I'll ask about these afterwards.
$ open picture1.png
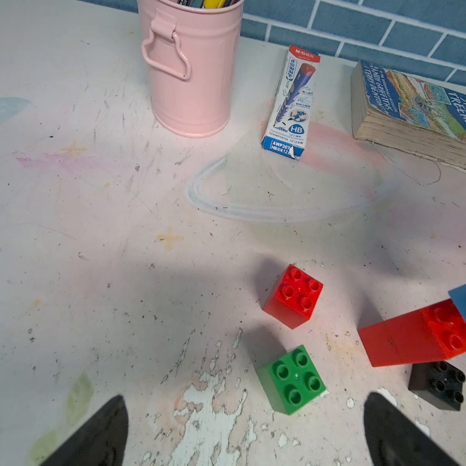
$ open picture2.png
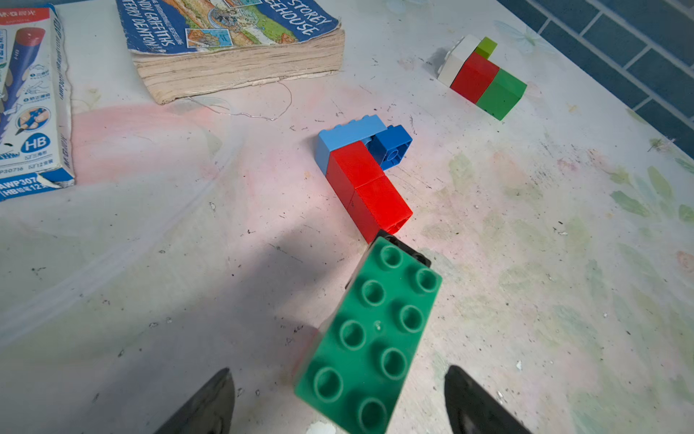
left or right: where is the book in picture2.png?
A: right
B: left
B
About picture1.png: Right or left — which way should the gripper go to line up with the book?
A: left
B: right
B
